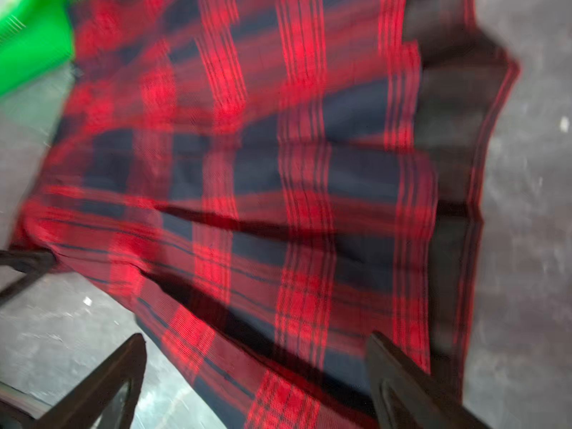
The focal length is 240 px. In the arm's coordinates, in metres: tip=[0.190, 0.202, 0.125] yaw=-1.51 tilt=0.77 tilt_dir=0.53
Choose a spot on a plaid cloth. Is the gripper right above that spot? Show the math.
Plaid cloth: pixel (239, 195)
Spot straight below the gripper: (300, 307)
Error right in the image ≈ -0.047 m
Error up in the image ≈ 0.081 m
Image right, in the arm's axes = (cos(yaw), sin(yaw)) = (cos(-1.51), sin(-1.51)) = (0.061, -0.998)
Image up, in the arm's axes = (-sin(yaw), cos(yaw)) = (0.998, 0.061)
Move = error right · image right + error up · image up = -0.047 · (0.061, -0.998) + 0.081 · (0.998, 0.061) = (0.078, 0.052) m
Target = tip + move = (0.190, 0.202) + (0.078, 0.052) = (0.268, 0.254) m
Distance to move = √(0.078² + 0.052²) = 0.094 m
Lined up (within 0.02 m)? 0.094 ≥ 0.02, so no
